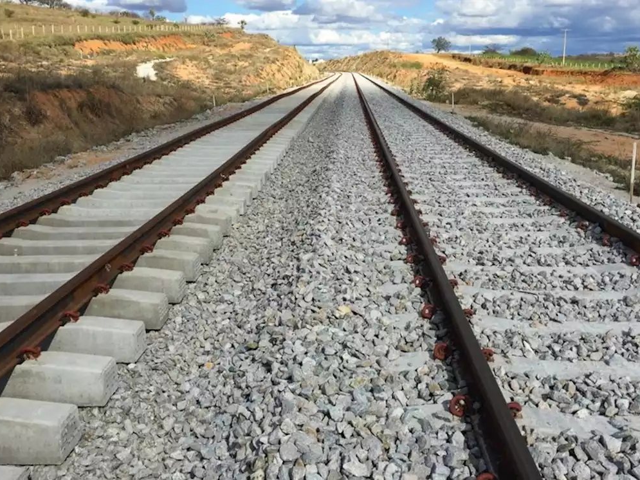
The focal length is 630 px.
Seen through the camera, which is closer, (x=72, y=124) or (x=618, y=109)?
(x=72, y=124)

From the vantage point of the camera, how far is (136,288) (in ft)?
17.6

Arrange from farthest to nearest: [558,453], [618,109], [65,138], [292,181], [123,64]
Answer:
[123,64], [618,109], [65,138], [292,181], [558,453]

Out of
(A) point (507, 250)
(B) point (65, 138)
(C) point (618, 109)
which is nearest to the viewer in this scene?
(A) point (507, 250)

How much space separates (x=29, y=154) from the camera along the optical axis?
13.2 meters

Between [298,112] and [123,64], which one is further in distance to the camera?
[123,64]

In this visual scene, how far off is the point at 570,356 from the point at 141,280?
343 centimetres

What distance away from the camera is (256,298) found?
5.55m

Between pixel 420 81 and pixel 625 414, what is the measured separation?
60.6 metres

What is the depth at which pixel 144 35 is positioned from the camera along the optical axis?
72914 millimetres

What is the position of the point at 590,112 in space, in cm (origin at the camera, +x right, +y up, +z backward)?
(1210, 570, -2812)

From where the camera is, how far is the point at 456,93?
41.3 meters

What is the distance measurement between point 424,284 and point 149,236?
278 cm

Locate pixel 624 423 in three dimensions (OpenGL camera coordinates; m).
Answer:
(1.63, -0.98, -3.37)

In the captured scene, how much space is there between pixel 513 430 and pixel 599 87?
58.1m

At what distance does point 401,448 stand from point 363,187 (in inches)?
255

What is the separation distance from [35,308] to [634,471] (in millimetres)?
3625

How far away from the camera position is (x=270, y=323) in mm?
4876

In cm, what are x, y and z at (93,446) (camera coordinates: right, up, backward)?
(-126, -115, -355)

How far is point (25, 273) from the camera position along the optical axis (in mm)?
5867

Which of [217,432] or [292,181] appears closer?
[217,432]

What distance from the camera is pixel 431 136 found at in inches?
642

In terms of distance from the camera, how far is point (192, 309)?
17.4 feet
